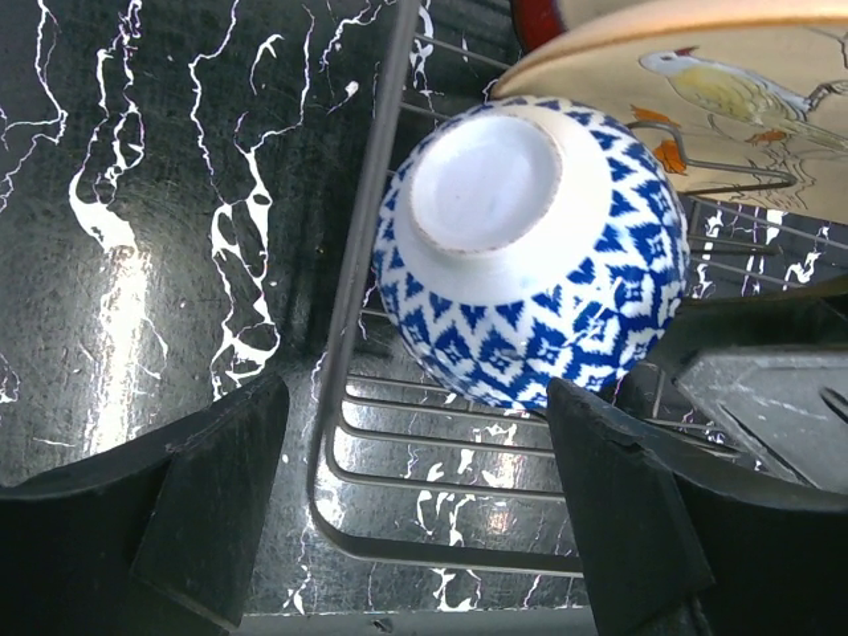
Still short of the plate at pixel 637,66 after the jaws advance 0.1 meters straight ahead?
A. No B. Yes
A
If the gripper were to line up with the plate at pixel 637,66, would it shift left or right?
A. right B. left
A
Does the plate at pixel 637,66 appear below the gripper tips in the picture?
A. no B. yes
A
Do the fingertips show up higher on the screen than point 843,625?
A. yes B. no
A
